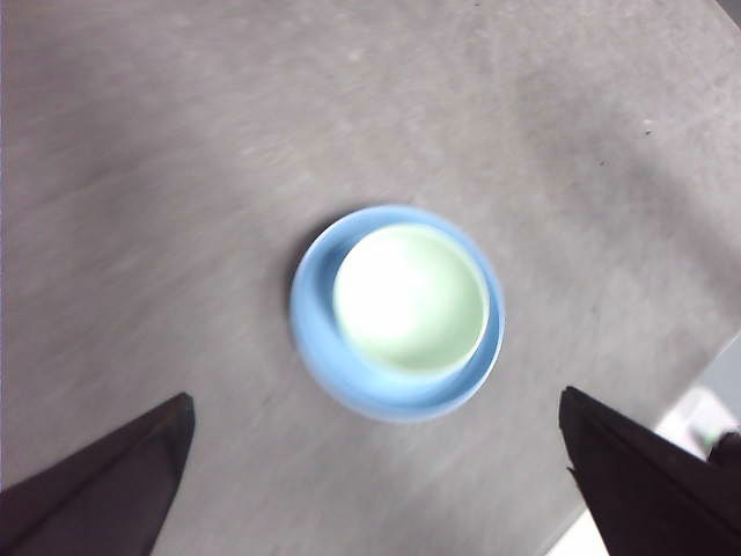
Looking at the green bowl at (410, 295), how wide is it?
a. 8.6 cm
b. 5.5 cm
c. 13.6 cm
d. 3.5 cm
c
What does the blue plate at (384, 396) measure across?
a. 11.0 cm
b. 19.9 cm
b
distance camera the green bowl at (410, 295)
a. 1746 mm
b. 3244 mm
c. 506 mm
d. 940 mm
c
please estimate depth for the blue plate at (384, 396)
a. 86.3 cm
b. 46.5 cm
b
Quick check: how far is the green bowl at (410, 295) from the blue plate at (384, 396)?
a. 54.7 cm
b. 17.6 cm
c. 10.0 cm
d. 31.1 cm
c
